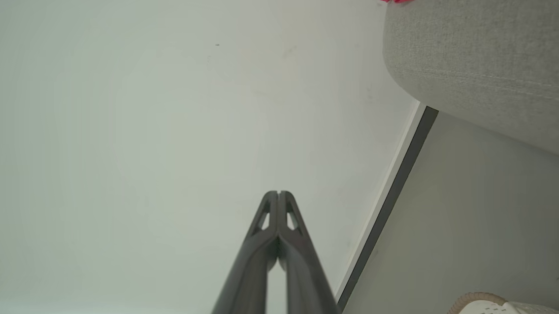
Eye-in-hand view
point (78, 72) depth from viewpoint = 57.2 centimeters
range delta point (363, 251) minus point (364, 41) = 25.3 centimeters
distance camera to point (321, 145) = 68.5 centimeters
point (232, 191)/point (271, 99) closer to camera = Point (271, 99)
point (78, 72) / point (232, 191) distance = 47.0 centimeters
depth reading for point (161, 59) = 57.7 centimeters
